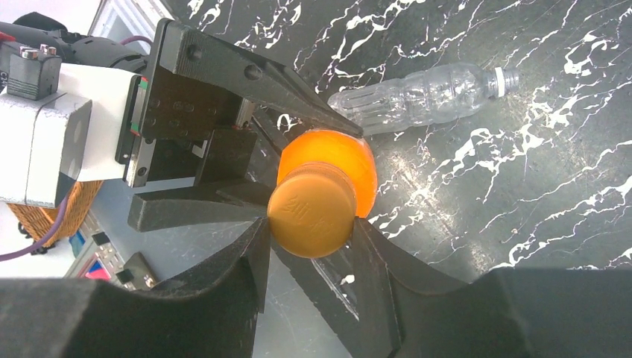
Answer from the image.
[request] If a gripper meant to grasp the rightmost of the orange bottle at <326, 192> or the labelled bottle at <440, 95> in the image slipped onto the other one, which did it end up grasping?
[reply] The orange bottle
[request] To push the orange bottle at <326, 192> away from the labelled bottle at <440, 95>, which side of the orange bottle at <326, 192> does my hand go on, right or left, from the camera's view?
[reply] Right
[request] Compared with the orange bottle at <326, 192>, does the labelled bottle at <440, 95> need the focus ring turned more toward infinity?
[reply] Yes
